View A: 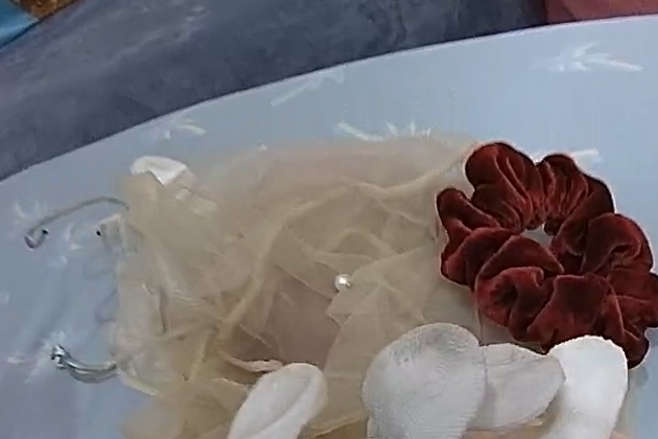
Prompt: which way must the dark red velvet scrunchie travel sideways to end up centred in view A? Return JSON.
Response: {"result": "left"}

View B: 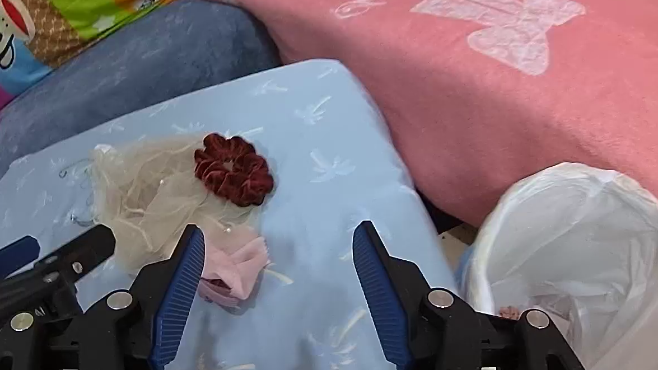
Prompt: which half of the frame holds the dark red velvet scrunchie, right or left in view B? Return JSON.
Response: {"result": "left"}

